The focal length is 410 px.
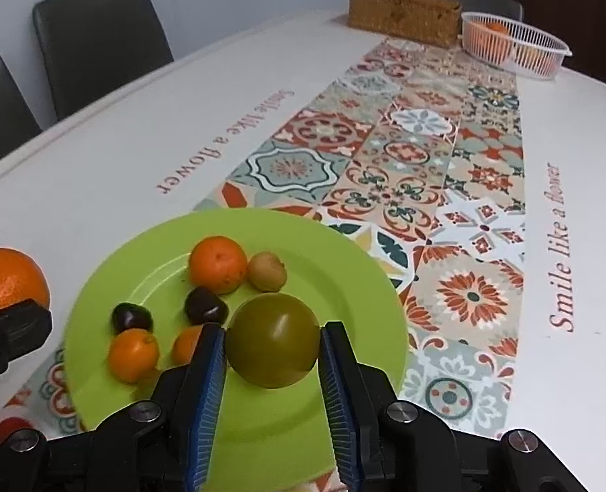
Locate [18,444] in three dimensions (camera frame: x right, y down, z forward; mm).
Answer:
(-54, 40, 59)

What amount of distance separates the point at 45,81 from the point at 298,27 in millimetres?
659

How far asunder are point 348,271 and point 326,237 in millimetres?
34

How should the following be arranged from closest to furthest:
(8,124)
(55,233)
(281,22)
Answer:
(55,233), (8,124), (281,22)

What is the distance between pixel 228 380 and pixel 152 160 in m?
0.28

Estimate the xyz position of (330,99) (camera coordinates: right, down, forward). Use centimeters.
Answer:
(3.9, -20.2, 54.5)

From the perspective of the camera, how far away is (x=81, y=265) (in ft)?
0.99

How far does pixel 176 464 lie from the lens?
2.65 inches

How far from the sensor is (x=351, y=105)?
0.53 m

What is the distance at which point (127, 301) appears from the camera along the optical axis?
266mm

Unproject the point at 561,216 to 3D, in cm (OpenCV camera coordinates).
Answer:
(27.6, -2.7, 37.7)

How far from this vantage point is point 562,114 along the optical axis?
58.3cm

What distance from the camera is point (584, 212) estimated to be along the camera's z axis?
0.39 m

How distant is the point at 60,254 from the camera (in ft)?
1.02

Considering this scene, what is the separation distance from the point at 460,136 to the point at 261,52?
0.41 metres

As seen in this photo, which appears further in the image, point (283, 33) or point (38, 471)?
point (283, 33)

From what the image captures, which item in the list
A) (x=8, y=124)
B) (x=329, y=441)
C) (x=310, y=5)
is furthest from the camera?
(x=310, y=5)

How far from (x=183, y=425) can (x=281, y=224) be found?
25.2 cm

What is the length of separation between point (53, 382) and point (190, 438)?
214 millimetres

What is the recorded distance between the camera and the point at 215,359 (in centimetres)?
10.1

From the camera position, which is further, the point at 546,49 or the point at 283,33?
the point at 283,33

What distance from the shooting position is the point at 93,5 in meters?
0.84

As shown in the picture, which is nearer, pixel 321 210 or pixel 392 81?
pixel 321 210
